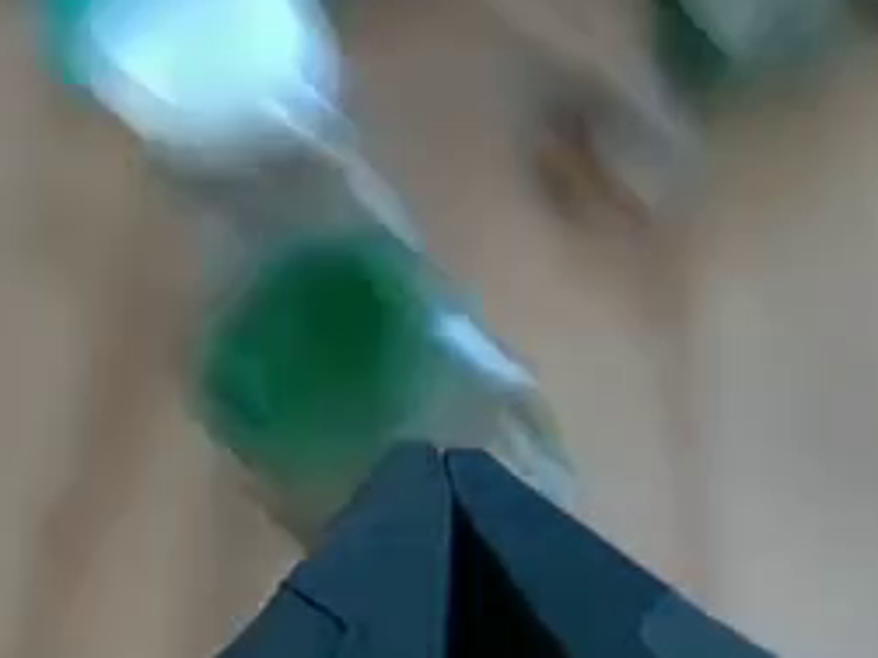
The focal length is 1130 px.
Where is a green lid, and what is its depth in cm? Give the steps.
Position in the image: (320, 365)
Endpoints: (201, 387), (430, 336)
Apparent size = sqrt((430 - 201)^2 + (387 - 336)^2) = 235 px
Actual size ≈ 3.7 cm
Depth = focal length * actual size / apparent size = 1130 * 3.7 / 235 = 17.8 cm
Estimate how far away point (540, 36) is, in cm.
33.1
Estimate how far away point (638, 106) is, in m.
0.308
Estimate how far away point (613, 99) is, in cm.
31.2
